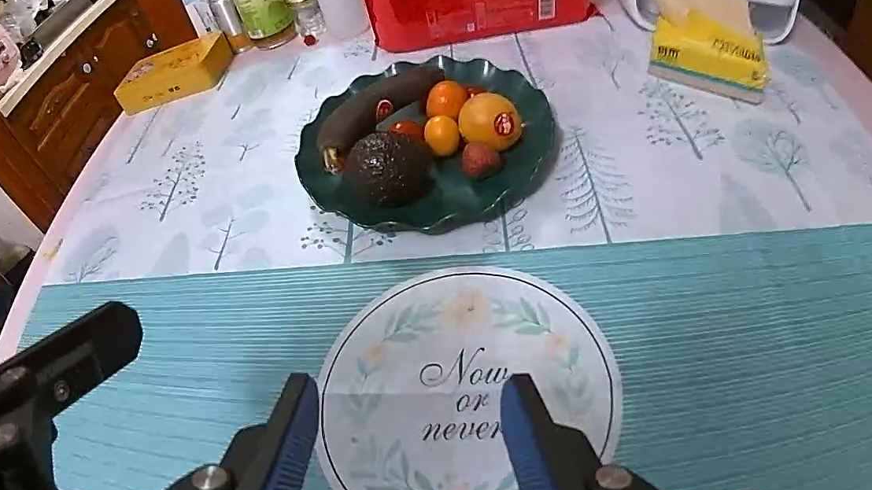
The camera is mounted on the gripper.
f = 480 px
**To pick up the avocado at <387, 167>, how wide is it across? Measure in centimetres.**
6.9 centimetres

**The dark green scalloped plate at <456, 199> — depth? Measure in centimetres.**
39.8 centimetres

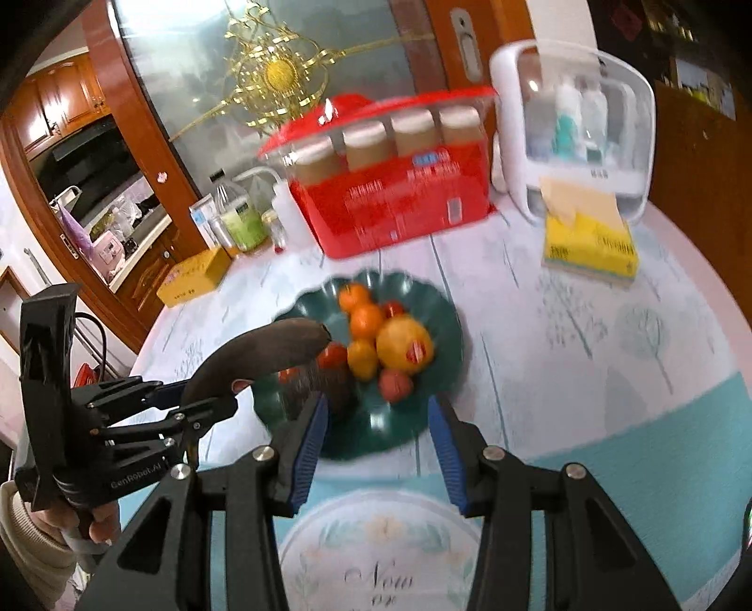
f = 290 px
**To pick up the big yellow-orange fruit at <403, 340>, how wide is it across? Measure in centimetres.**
5.7 centimetres

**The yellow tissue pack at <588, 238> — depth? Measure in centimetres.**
26.9 centimetres

